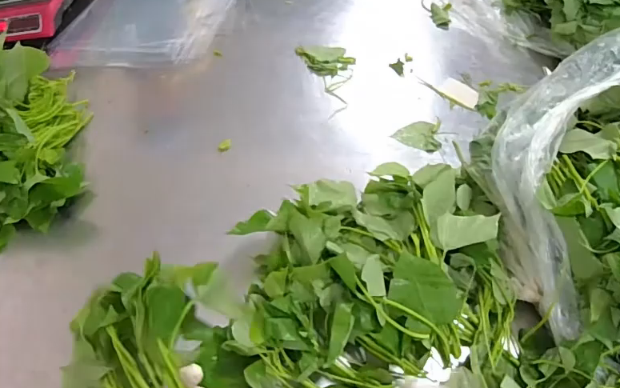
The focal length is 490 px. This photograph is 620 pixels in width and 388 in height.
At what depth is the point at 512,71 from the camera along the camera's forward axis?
929 millimetres

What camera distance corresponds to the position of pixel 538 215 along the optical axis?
20.12 inches

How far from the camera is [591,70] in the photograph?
22.24 inches

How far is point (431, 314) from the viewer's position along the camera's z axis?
0.512 metres

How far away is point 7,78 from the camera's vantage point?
0.589 m

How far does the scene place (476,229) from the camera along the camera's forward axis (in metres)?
0.539

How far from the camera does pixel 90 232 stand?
0.650 m

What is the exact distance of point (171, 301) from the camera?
0.353 metres
